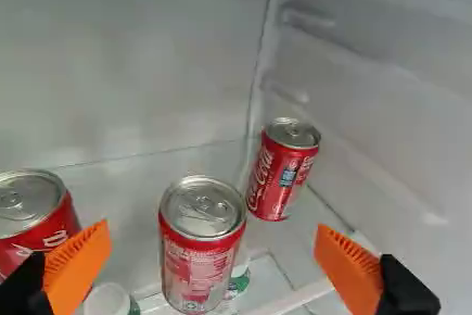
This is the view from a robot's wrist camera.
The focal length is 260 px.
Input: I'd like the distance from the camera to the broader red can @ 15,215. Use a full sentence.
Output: The camera is separated from the broader red can @ 15,215 by 14.1cm.
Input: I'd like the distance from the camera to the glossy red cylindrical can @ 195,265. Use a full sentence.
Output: The camera is separated from the glossy red cylindrical can @ 195,265 by 15.7cm.
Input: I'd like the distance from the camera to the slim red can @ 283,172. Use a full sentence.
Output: The camera is separated from the slim red can @ 283,172 by 24.5cm.
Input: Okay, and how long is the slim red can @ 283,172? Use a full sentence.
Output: End to end, the slim red can @ 283,172 spans about 11.1cm.
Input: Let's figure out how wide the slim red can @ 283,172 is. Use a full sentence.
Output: For the slim red can @ 283,172, the width is 5.2cm.
